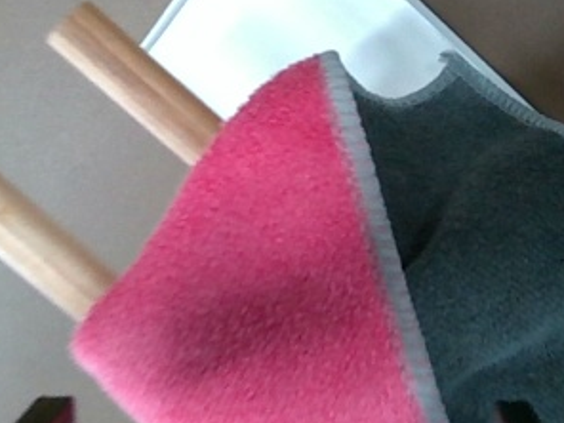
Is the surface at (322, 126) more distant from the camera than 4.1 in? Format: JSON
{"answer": true}
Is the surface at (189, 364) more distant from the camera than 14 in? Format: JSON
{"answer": false}
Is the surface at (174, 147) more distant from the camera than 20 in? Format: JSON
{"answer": false}
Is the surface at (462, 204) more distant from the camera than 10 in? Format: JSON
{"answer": false}
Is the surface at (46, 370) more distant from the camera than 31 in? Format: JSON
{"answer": false}
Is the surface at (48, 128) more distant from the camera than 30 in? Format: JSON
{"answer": false}
